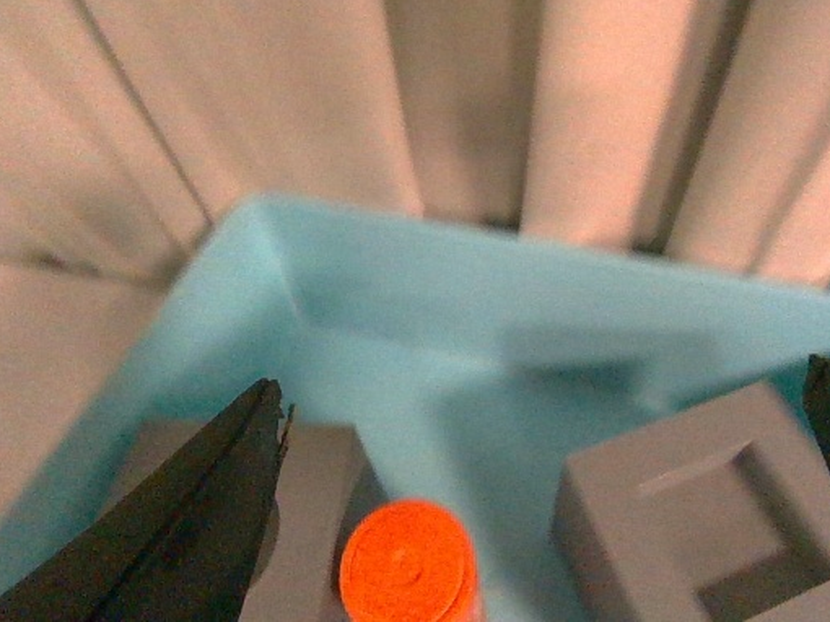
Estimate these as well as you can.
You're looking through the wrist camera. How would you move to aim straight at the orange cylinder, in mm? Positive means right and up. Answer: -27, -130
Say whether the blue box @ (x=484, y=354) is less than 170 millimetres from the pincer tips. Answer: No
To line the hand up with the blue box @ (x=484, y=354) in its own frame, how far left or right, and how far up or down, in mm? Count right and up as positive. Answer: 2, -159
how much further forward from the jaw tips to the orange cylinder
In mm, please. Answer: 55
